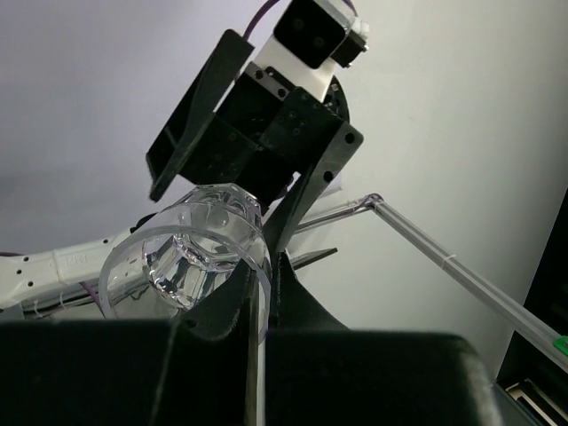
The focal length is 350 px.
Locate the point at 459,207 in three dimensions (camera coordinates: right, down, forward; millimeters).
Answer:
(674, -31, 1318)

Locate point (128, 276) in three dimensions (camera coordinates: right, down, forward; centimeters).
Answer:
(-6.4, 2.5, 14.2)

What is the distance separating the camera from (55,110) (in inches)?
25.66

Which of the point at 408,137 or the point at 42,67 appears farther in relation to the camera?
the point at 408,137

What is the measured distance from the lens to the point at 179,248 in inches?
6.32

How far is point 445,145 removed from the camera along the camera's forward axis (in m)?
1.138

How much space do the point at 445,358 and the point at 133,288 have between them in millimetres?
138

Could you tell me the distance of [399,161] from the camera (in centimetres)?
109.7

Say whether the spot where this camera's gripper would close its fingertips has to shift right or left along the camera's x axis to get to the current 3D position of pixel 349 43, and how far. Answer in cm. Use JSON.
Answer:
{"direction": "right", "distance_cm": 5.3}

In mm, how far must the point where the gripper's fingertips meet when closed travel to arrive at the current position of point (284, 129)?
128

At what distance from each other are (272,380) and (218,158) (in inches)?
9.06

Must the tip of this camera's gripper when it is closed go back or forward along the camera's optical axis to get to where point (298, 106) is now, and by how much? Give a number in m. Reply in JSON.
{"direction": "forward", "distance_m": 0.096}

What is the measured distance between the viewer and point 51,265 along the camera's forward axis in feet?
1.595

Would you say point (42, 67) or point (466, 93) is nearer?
point (42, 67)

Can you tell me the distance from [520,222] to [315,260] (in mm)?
1184

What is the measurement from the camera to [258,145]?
0.832 ft

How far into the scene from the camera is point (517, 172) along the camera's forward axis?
135.1 centimetres

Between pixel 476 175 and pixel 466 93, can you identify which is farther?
pixel 476 175

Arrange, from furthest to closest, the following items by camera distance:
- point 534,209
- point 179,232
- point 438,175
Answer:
1. point 534,209
2. point 438,175
3. point 179,232

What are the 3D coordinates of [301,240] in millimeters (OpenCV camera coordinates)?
(59, 79, 1109)

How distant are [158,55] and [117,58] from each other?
0.074 meters

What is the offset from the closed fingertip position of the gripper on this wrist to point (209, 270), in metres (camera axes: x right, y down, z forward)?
(-0.028, 0.008, 0.013)

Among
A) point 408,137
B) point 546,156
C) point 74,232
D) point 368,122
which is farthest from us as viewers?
point 546,156

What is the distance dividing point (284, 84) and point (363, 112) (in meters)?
0.765

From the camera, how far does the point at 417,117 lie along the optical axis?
3.408 feet

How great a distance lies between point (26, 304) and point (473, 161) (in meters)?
1.399

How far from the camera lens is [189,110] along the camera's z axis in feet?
0.735
